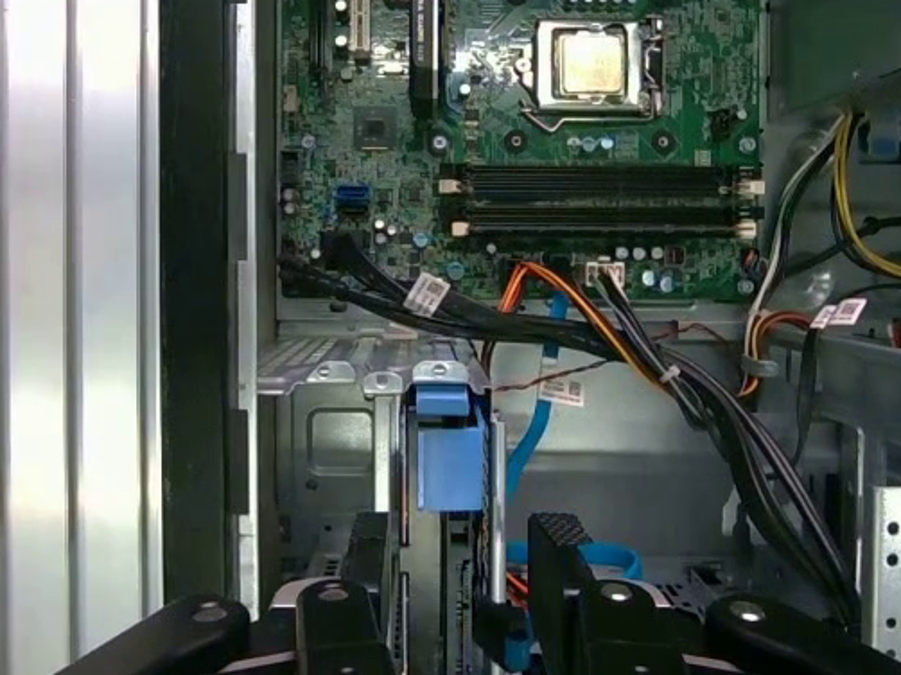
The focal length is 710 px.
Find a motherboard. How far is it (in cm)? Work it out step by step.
Position in the image: (521, 78)
Endpoints: (282, 63), (760, 67)
Apparent size = √((760 − 282)² + (67 − 63)²) = 478 px
Real size ≈ 24.6 cm
Depth = focal length × real size / apparent size = 710 × 24.6 / 478 = 36.5 cm
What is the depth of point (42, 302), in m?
0.39
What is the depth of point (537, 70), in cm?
36.1
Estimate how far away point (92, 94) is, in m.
0.39
